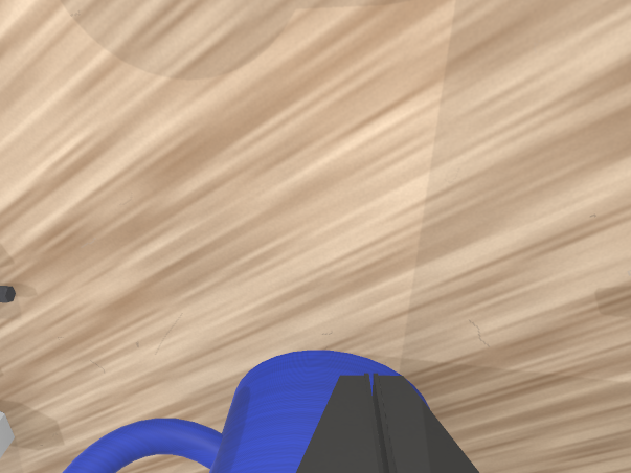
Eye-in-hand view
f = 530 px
Q: how far are the fingertips from the point at (621, 275)? Roughly is fine. Tell me briefly.
approx 68 mm
What is the vertical displacement of the point at (227, 83) from the gripper axis in the gripper's frame? Roughly is fine. Tell me briefly.
Offset is 60 mm up.
Could you tell me how far to the left or right the point at (227, 83) is from the fingers? Roughly is fine. Tell me briefly.
31 mm to the left, more or less.
is the point at (560, 335) left of the jaws
Yes or no?
no
